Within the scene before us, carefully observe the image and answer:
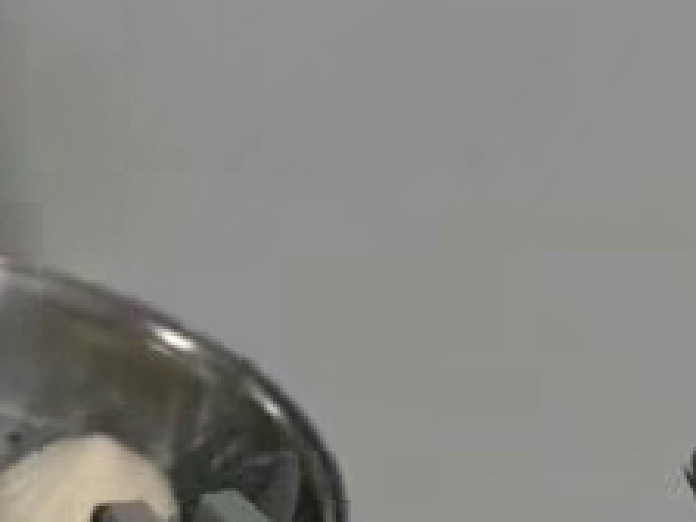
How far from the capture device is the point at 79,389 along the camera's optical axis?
510 millimetres

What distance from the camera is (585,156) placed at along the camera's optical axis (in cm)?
54.0

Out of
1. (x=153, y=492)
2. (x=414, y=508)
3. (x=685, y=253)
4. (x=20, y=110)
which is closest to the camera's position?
(x=153, y=492)

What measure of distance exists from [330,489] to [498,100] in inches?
11.03

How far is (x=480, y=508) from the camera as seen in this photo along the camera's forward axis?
581 mm

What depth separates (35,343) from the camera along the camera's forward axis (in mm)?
509

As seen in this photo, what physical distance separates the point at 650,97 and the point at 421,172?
0.543ft

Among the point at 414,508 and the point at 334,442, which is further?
the point at 334,442

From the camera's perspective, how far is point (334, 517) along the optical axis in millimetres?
381

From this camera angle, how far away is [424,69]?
25.00 inches

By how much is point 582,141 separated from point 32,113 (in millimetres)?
658

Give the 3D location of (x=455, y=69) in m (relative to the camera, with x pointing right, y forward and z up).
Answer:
(0.067, 0.616, 0.117)

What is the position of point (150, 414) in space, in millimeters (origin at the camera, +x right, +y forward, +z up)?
(-91, 493, -72)

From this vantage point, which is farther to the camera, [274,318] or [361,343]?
[274,318]

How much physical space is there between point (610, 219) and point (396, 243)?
0.160 metres

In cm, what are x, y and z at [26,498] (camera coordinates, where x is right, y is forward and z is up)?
(-12.2, 40.7, -9.1)

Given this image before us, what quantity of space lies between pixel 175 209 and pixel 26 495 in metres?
0.444

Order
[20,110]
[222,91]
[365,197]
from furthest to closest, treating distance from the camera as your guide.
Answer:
[20,110] → [222,91] → [365,197]

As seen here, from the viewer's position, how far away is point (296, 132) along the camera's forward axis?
727 millimetres

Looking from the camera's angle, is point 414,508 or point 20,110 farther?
point 20,110

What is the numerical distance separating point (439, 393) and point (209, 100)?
0.330 m

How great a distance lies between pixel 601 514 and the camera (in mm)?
519

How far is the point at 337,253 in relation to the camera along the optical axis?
0.685 m
